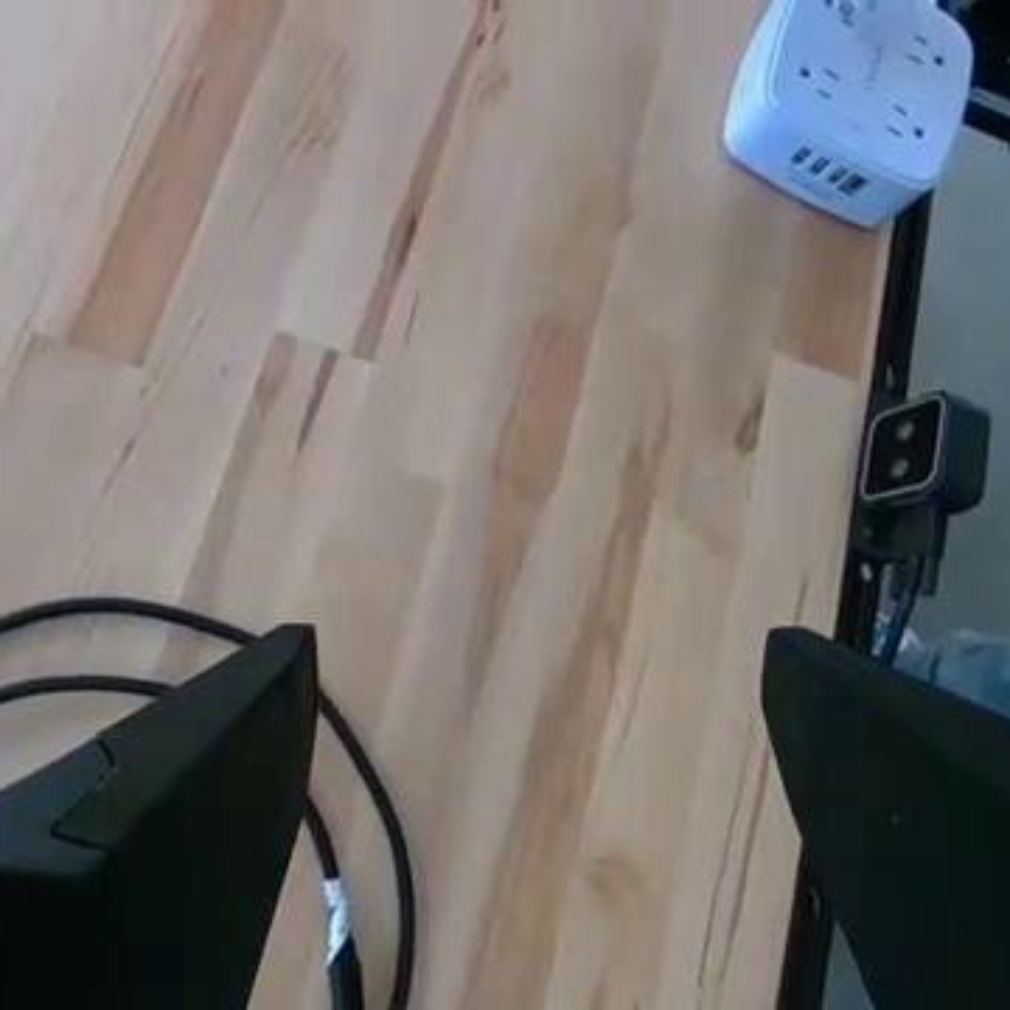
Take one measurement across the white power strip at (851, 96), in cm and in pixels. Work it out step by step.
Real span ≈ 10.7 cm
Opposite edges: (746, 52), (953, 139)
Span in the image = sqrt((953 - 746)^2 + (139 - 52)^2) = 225 px
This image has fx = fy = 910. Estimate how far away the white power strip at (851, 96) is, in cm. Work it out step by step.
Distance from the camera = focal length * real span / span in the image = 910 * 10.7 / 225 = 43.3 cm
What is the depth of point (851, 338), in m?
0.443
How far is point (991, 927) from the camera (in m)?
0.069
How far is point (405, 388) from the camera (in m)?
0.385
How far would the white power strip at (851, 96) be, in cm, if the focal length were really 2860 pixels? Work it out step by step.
Distance from the camera = focal length * real span / span in the image = 2860 * 10.7 / 225 = 136.0 cm
